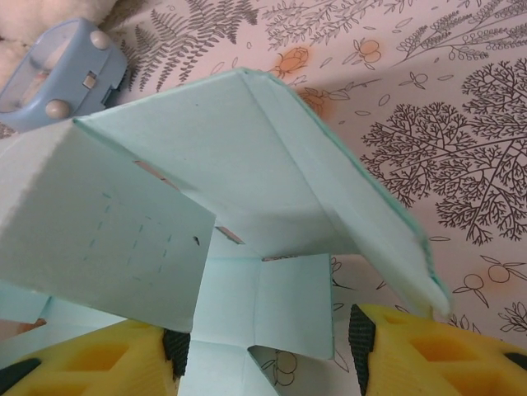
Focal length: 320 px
Q: can u tell if the cream teddy bear seen at (25, 18) is left or right of gripper
A) left B) right
A: A
Q: How much more must the gripper move forward for its fingers to be level with the cream teddy bear seen at (25, 18)?
A) 14.7 centimetres B) 35.4 centimetres C) 22.8 centimetres D) 9.5 centimetres
A: C
